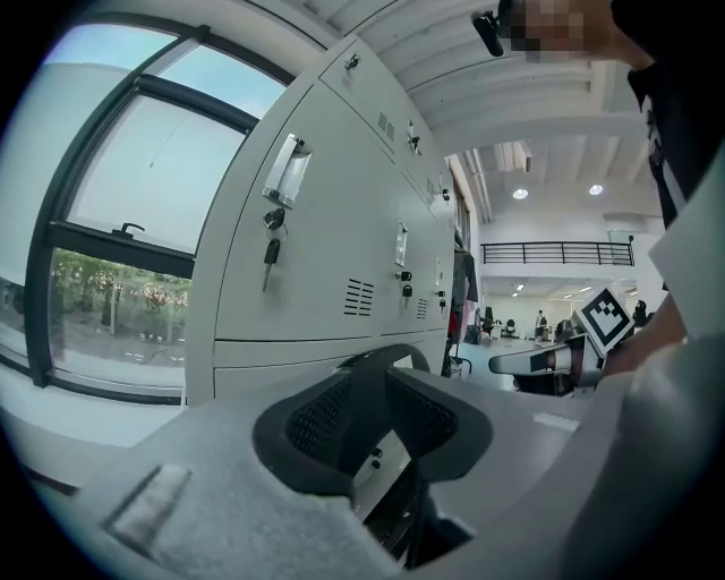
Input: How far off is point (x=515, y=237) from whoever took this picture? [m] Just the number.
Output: 5.15
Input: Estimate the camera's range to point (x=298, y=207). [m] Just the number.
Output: 0.20
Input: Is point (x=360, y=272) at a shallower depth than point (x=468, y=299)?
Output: Yes.
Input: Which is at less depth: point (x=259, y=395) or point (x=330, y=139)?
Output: point (x=259, y=395)
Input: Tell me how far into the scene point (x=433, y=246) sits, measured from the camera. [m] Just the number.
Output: 0.58
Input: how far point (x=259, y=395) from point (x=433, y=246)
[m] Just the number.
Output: 0.61
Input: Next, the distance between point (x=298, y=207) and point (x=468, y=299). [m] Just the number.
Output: 1.78
